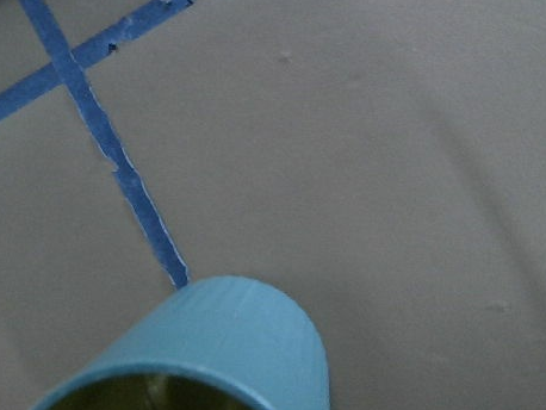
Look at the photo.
Query: What is the true 3D distance from pixel x=322, y=383 to pixel x=432, y=289?
Result: It's about 5.7 cm.
Query: Where along the depth axis is pixel x=291, y=64, counting from the camera?
Result: I'd say 21.2 cm.
Query: How far does pixel x=322, y=383 lie from the point of view of this shot?
Result: 19.6 cm, roughly.
Query: How far is pixel x=423, y=41 from me, looking through this camera?
Result: Maybe 20.5 cm.
